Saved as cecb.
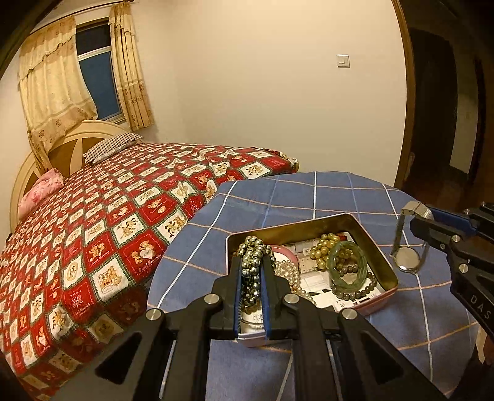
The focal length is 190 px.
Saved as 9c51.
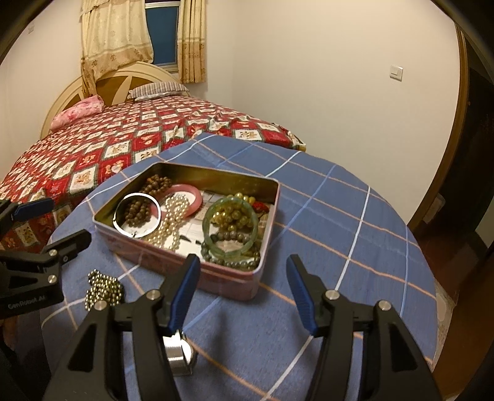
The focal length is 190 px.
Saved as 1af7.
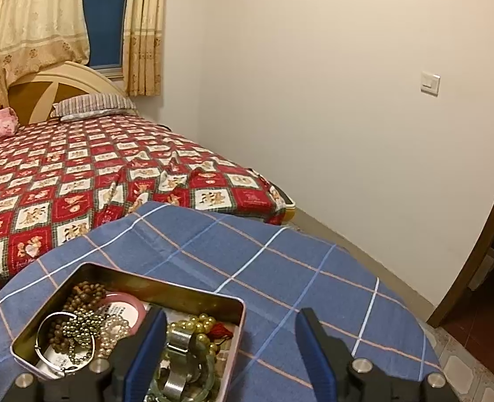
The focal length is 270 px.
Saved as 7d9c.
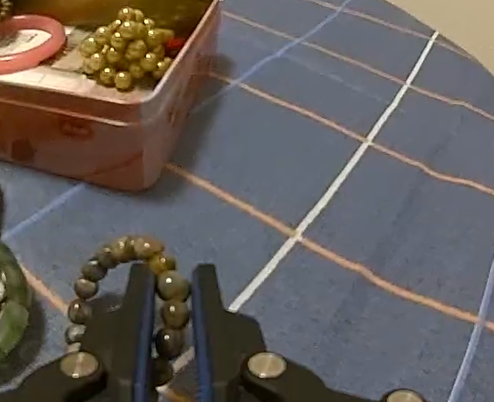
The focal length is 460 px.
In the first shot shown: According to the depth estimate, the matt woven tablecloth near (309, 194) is 40.9 cm from the camera.
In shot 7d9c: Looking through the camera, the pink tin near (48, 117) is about 18.5 cm away.
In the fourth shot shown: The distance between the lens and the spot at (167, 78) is 19.4 cm.
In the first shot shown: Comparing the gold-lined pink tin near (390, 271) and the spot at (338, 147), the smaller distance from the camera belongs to the gold-lined pink tin near (390, 271).
